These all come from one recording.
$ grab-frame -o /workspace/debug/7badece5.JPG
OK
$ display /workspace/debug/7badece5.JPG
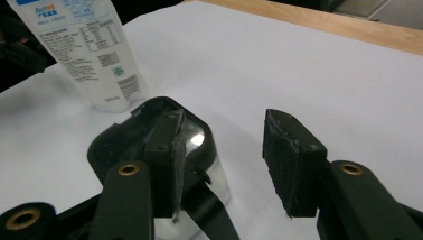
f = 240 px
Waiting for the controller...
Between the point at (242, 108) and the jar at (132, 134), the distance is 14.4 centimetres.
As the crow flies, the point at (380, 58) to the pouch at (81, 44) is 33.9 centimetres.
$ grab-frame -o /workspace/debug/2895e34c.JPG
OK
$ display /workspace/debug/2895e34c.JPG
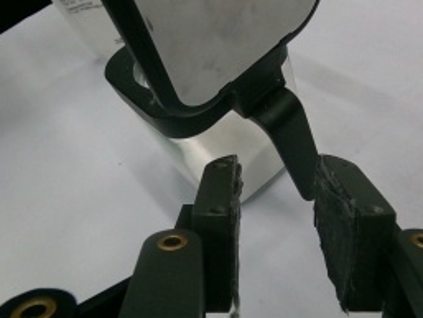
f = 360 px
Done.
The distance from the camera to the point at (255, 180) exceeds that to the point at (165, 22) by 11.1 centimetres.
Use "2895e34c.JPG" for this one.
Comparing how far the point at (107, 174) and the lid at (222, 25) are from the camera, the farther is the point at (107, 174).
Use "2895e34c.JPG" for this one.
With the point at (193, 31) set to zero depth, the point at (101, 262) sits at 11.9 centimetres.
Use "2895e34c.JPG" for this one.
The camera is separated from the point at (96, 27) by 31.7 centimetres.
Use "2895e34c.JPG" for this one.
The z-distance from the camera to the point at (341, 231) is 7.8 centimetres.
